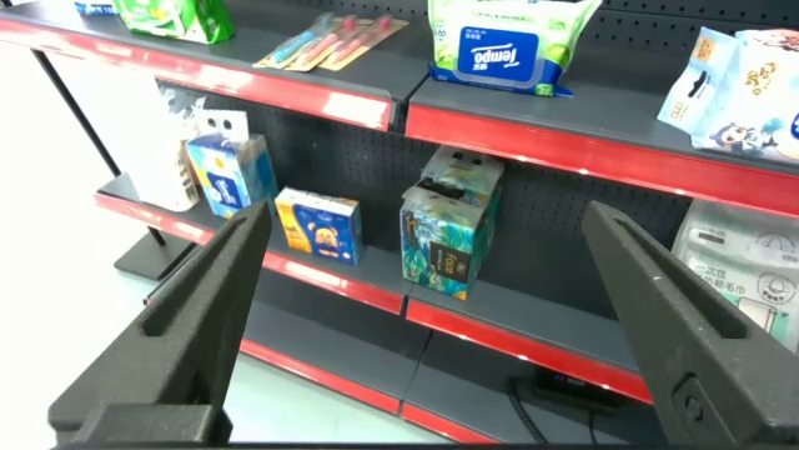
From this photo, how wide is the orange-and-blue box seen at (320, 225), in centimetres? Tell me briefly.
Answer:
15.8 centimeters wide.
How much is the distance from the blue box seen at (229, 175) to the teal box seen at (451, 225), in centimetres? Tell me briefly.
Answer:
About 44.4 centimeters apart.
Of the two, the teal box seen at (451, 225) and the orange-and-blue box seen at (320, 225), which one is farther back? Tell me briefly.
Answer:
The orange-and-blue box, by depth.
